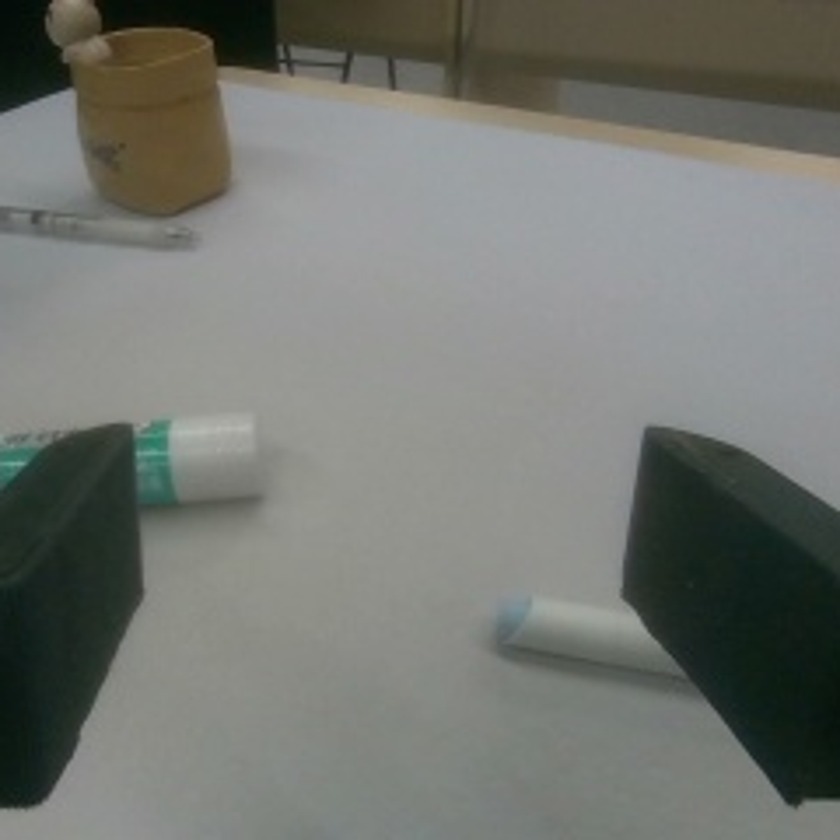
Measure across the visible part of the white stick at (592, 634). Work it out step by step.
True size ≈ 1.4 cm
Edge pixels: (587, 664), (598, 606)
Apparent size = √((598 - 587)² + (664 - 606)²) = 59 px
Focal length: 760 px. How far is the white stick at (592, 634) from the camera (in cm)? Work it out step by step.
Depth = focal length × true size / apparent size = 760 × 1.4 / 59 = 18.0 cm
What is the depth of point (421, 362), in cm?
29.1
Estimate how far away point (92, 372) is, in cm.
29.9
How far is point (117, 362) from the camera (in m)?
0.304
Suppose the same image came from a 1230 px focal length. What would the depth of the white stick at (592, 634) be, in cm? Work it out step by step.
Depth = focal length × true size / apparent size = 1230 × 1.4 / 59 = 29.2 cm
